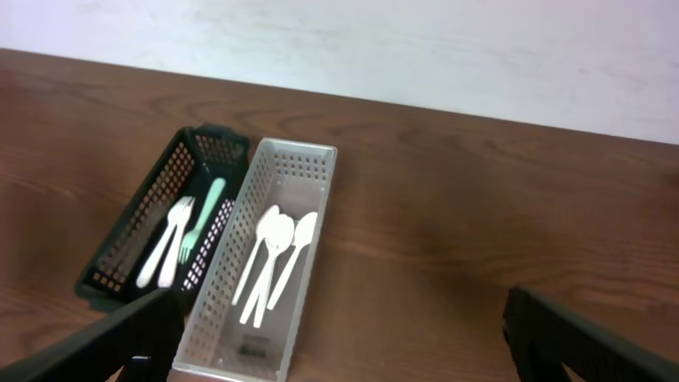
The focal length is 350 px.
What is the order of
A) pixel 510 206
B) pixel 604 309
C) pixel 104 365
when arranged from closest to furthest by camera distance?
pixel 104 365 < pixel 604 309 < pixel 510 206

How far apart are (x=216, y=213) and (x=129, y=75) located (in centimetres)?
50.8

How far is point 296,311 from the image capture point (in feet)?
1.394

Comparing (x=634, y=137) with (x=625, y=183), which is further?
(x=634, y=137)

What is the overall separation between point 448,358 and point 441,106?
0.463 meters

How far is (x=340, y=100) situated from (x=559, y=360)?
0.690m

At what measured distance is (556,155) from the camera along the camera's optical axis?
63.5 cm

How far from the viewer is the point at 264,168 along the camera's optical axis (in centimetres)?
55.5

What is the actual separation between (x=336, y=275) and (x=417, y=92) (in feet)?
1.286

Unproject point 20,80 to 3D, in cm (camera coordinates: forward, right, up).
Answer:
(76.7, -70.9, 24.6)

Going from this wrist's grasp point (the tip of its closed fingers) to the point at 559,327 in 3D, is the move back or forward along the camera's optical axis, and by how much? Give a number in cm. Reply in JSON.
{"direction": "back", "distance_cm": 2.4}

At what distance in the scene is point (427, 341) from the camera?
0.461m

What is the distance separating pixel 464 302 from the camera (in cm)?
48.8

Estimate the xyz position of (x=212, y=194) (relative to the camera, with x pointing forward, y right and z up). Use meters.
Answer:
(0.580, -0.208, -0.009)

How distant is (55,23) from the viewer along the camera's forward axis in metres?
0.738

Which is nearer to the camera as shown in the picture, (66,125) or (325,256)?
(325,256)

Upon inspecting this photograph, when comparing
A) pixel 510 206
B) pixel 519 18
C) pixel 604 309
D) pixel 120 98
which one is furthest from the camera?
pixel 120 98

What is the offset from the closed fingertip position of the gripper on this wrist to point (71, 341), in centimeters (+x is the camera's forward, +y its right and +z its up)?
(-2.8, -5.2, 0.5)

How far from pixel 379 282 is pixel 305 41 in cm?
44.7

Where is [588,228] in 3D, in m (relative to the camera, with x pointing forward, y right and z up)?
(0.551, 0.407, -0.063)

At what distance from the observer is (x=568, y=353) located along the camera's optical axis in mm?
66

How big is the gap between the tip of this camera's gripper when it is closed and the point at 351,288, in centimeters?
42.3

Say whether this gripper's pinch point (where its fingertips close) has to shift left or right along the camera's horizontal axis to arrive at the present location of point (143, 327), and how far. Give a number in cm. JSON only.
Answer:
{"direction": "left", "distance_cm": 4.7}

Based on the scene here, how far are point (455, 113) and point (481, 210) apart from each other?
0.751 ft

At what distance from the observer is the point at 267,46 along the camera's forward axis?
66.4 centimetres

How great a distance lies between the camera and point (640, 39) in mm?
511

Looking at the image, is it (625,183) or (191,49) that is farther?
(191,49)
